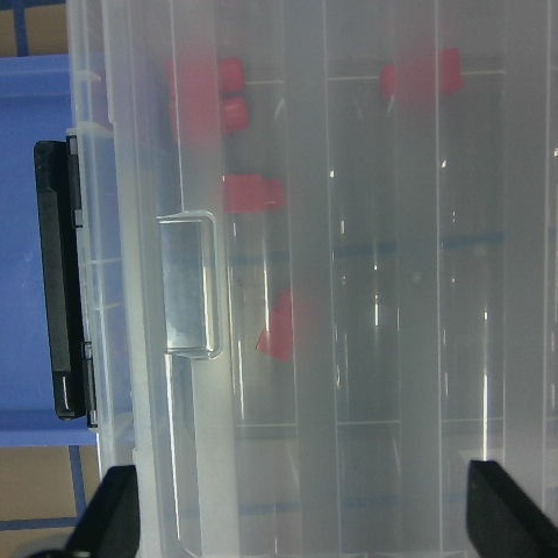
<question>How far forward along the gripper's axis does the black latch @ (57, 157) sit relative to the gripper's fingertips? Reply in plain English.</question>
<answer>17.3 centimeters.</answer>
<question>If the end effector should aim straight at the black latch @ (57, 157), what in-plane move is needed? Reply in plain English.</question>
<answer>Approximately 13.3 centimeters left and 11.2 centimeters up.</answer>
